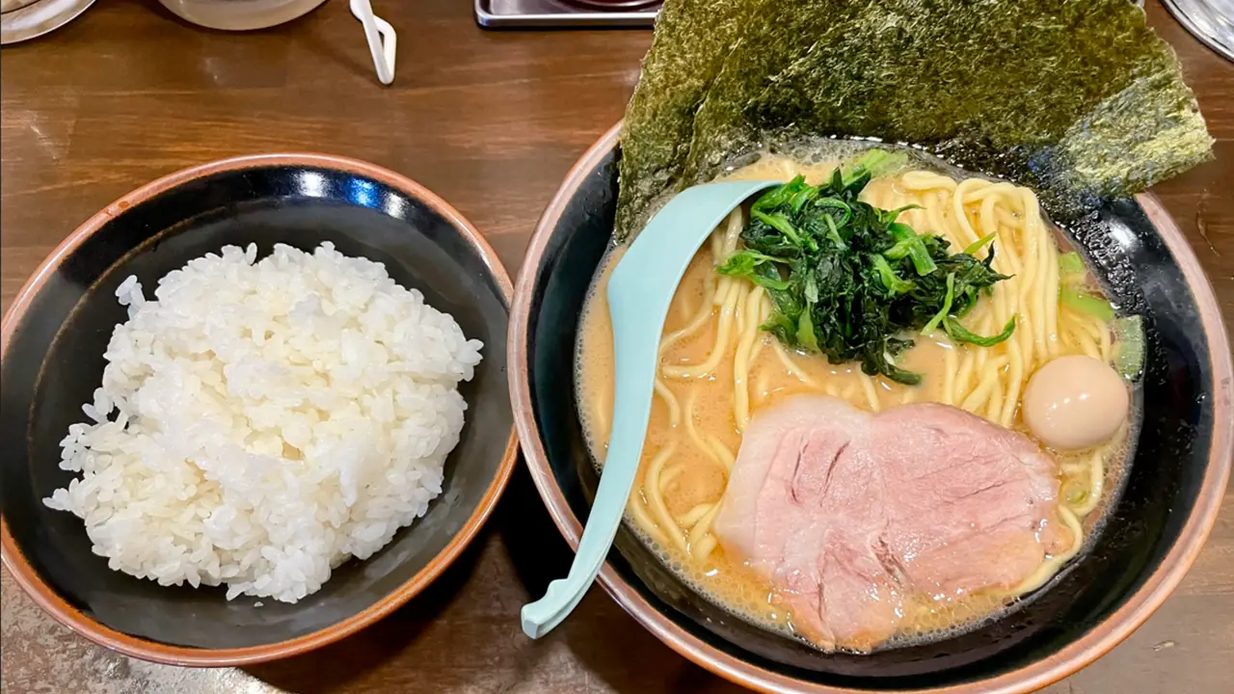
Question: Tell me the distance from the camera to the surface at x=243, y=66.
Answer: 37.7 centimetres

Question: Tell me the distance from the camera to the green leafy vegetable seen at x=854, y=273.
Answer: 27.8 centimetres

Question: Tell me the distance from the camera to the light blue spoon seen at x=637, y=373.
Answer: 25.9 centimetres

